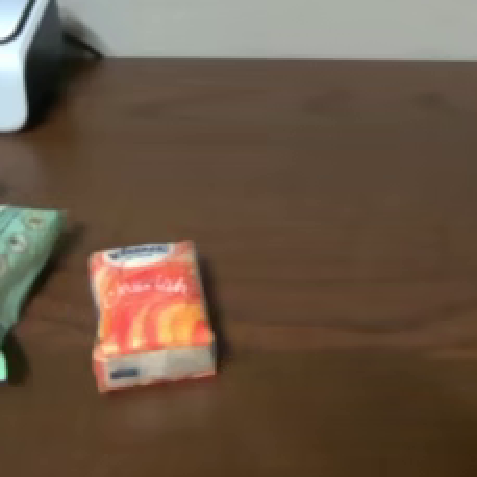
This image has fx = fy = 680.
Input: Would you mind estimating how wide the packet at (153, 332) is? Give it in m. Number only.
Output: 0.047
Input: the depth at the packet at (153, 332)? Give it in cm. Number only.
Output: 29.0
